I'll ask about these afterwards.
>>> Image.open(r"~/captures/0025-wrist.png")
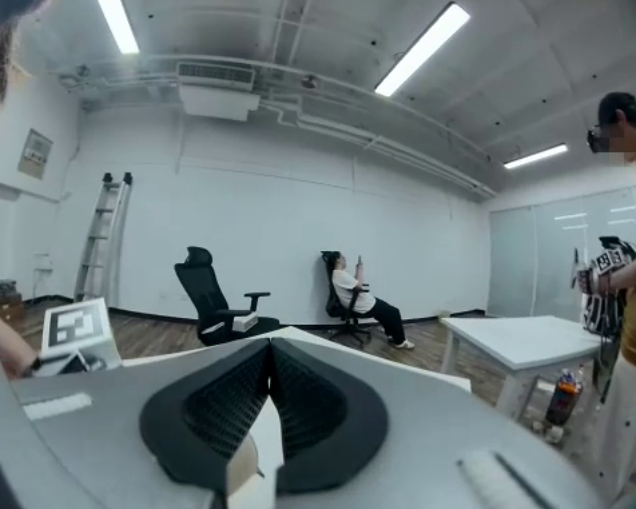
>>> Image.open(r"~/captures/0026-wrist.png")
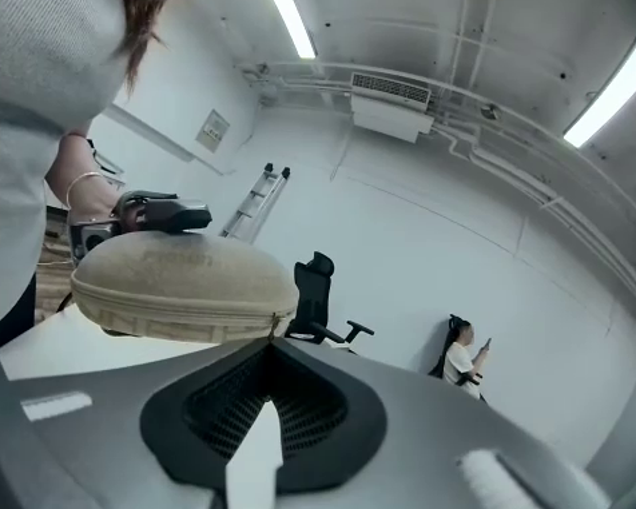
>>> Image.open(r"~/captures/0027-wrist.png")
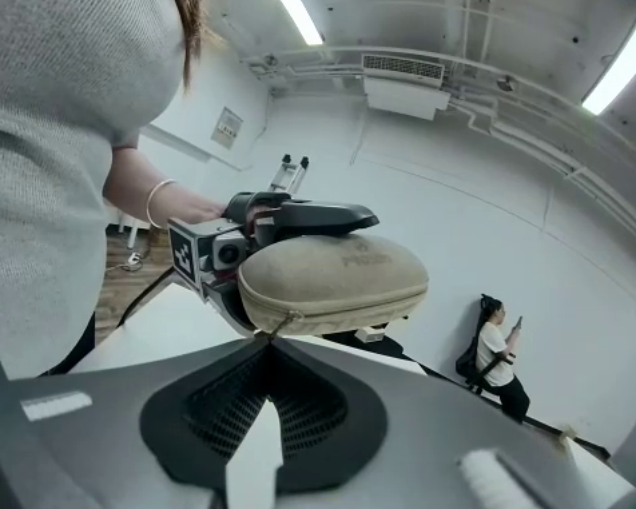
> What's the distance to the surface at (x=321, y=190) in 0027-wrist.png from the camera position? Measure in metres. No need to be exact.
2.7 m
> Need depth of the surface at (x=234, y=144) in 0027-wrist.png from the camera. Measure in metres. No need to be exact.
2.7 m
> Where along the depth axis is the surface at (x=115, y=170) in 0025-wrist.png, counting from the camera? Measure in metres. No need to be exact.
1.6 m
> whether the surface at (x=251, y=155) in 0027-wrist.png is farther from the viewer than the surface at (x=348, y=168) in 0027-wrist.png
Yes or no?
yes
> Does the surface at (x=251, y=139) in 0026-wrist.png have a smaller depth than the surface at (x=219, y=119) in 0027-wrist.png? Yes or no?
no
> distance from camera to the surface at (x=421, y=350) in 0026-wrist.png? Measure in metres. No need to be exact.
2.1 m
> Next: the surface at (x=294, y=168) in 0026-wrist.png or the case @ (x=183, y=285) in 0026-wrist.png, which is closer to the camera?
the case @ (x=183, y=285) in 0026-wrist.png
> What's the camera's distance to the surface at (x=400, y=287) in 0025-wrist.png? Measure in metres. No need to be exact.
3.2 m
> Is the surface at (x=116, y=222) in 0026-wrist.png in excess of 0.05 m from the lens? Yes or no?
yes
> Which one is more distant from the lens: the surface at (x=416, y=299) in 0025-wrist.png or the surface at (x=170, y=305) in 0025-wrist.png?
the surface at (x=416, y=299) in 0025-wrist.png
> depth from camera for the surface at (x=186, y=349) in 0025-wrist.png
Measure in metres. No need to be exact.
1.6 m
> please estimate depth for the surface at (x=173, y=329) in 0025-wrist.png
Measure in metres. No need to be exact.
1.9 m
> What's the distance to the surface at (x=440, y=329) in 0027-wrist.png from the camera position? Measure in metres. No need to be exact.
2.1 m
